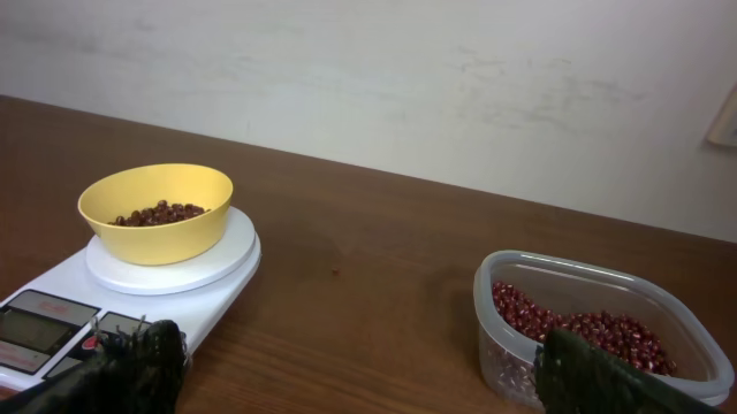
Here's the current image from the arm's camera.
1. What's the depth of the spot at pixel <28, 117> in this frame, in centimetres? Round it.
66 centimetres
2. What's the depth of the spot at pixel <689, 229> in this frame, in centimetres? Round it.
57 centimetres
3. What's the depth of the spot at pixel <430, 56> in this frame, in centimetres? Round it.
54 centimetres
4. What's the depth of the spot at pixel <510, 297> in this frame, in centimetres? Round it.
32 centimetres
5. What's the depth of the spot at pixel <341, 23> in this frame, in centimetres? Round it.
55 centimetres
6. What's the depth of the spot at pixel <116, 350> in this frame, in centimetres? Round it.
7 centimetres
